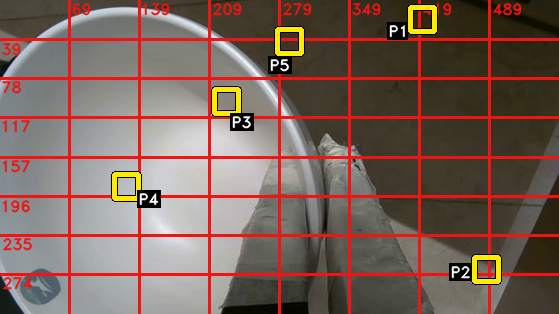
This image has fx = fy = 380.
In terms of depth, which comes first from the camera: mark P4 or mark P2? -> mark P4
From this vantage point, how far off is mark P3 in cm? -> 14.7 cm
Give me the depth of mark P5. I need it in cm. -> 65.5 cm
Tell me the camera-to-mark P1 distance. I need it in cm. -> 60.0 cm
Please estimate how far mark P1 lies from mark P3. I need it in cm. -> 54.9 cm
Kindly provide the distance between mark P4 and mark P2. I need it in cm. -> 60.2 cm
